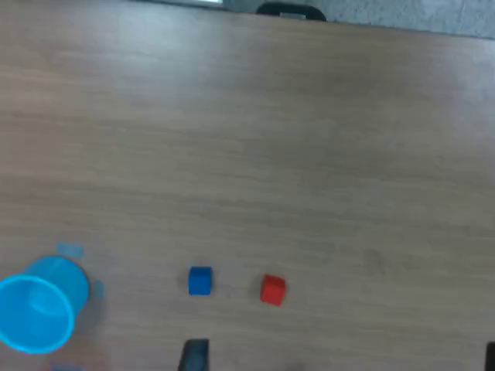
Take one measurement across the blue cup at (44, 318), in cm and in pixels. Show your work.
Physical size ≈ 11.1 cm
Endpoints: (44, 256), (44, 352)
Size in pixels = 352 − 256 = 96 px
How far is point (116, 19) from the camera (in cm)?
51.2
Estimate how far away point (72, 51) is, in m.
0.52
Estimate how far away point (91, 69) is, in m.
0.53
